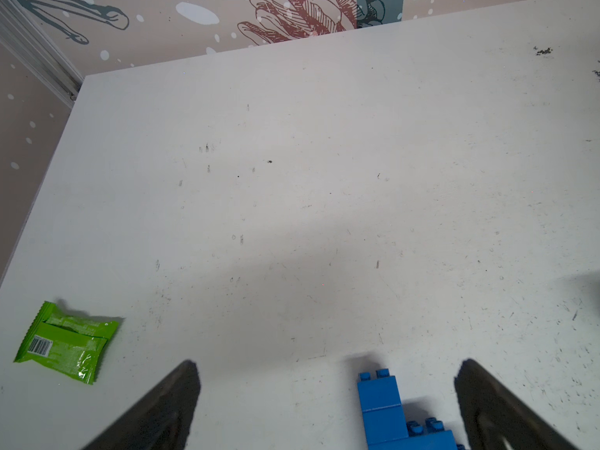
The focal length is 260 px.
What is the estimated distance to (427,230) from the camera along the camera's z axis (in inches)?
11.22

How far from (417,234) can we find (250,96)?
1.058 feet

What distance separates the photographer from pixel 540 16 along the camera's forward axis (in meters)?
0.415

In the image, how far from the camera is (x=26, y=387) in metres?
0.283

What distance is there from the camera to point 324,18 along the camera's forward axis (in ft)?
1.581

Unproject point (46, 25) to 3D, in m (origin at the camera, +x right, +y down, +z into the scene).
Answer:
(-0.413, -0.307, 0.472)

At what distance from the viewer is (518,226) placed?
0.883ft

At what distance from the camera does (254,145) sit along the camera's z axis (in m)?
0.379

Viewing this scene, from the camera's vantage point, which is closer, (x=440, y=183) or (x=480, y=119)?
(x=440, y=183)

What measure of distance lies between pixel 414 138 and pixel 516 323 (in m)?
0.233

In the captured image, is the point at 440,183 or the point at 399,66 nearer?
the point at 440,183

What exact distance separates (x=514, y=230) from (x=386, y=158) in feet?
0.544

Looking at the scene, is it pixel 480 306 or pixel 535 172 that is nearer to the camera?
pixel 480 306

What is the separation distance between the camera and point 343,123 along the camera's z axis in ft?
1.226

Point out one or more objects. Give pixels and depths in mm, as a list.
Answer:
- blue lego letter (394, 420): 193 mm

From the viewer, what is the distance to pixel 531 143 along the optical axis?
0.312 m

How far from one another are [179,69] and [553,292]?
0.614 metres

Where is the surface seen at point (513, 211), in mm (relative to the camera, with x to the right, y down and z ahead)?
(245, -15, 277)
